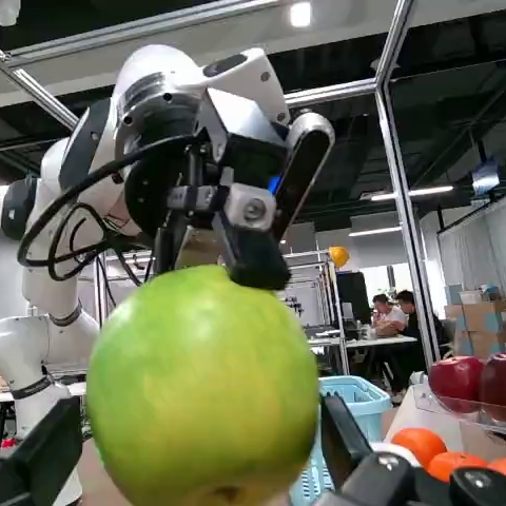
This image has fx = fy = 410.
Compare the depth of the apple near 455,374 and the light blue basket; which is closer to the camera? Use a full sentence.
The nearer to the camera, of the apple near 455,374 and the light blue basket, is the apple.
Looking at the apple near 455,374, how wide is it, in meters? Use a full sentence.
The width of the apple near 455,374 is 0.069 m.
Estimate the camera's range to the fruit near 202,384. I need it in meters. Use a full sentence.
Along the camera's viewing axis, the fruit near 202,384 is 0.106 m out.
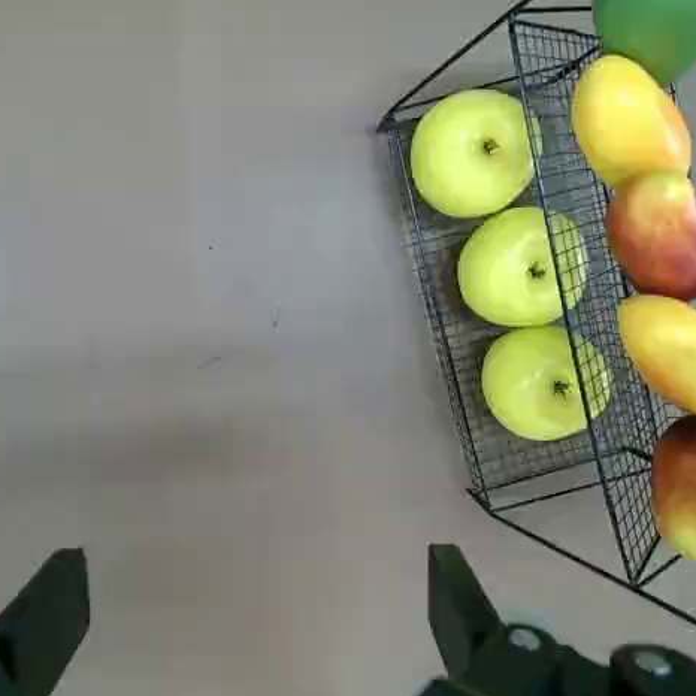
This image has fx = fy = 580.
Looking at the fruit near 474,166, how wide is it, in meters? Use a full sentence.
The width of the fruit near 474,166 is 0.100 m.
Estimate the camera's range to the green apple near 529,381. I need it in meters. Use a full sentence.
Along the camera's viewing axis, the green apple near 529,381 is 0.523 m out.
